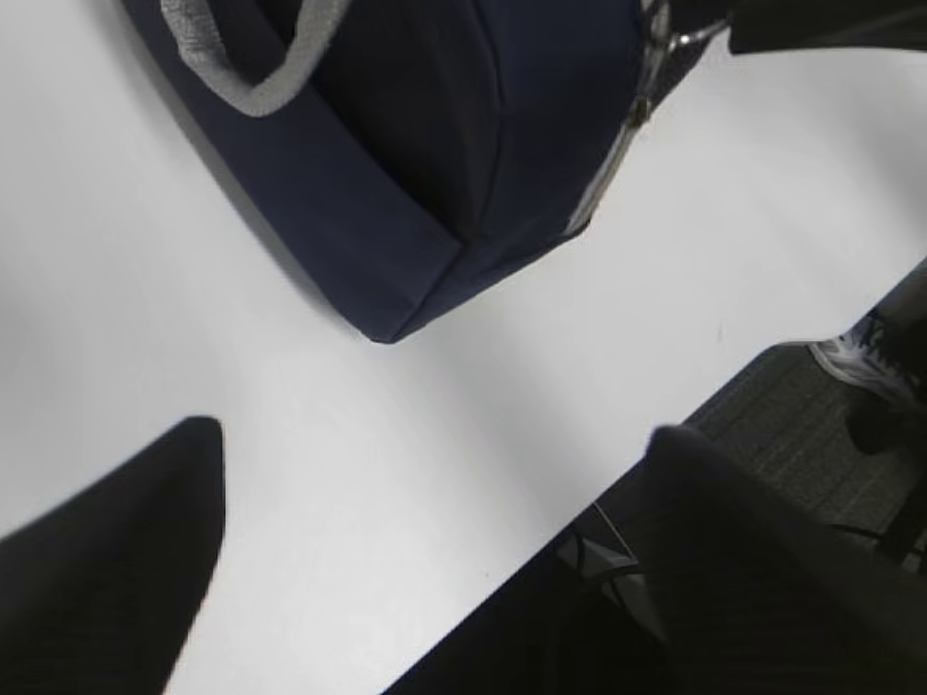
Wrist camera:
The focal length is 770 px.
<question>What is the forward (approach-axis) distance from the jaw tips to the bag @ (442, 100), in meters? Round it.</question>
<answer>About 0.12 meters.</answer>
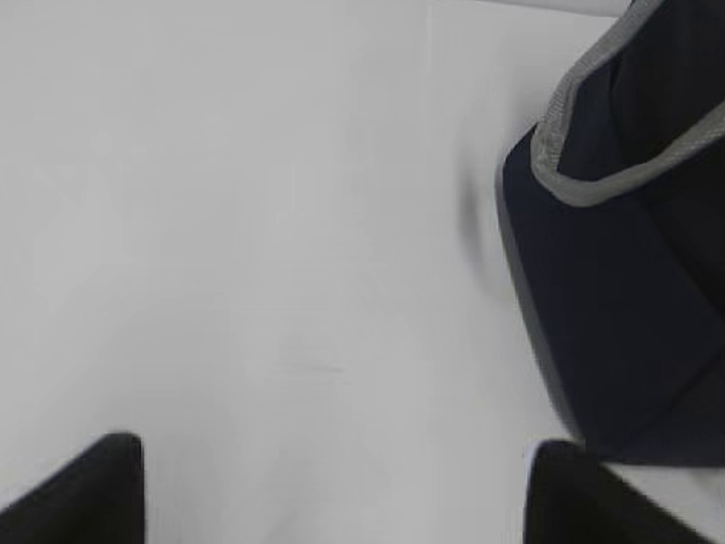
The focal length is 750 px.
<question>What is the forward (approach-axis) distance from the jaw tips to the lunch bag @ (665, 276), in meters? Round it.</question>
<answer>About 0.22 meters.</answer>
